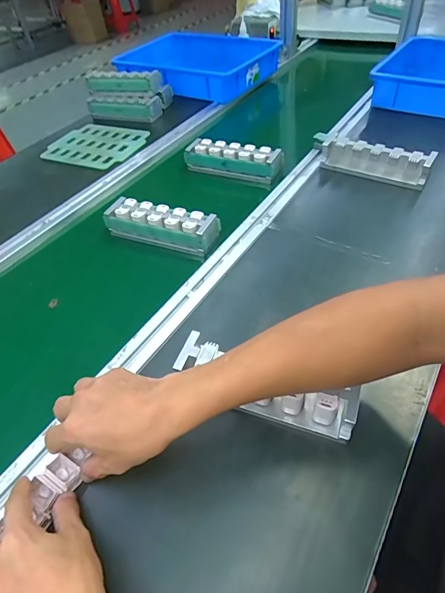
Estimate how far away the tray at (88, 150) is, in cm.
90.7
